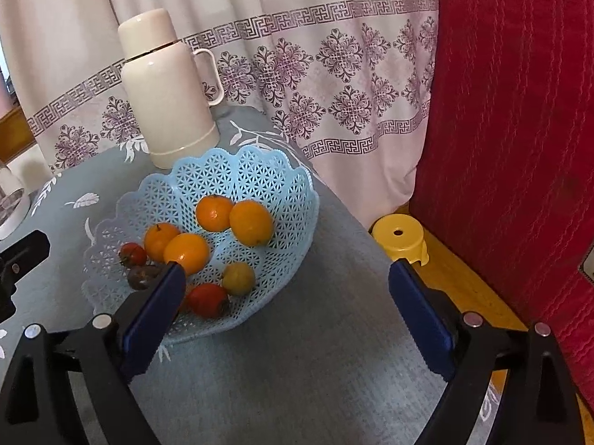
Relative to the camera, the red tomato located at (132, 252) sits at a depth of 22.1 centimeters.
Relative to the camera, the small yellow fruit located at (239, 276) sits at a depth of 19.6 centimeters.
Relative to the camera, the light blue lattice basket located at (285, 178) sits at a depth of 25.3 centimeters.
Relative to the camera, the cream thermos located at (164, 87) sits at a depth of 35.5 centimeters.
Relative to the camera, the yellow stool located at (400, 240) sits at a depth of 94.7 centimeters.
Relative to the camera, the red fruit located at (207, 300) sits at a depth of 17.5 centimeters.
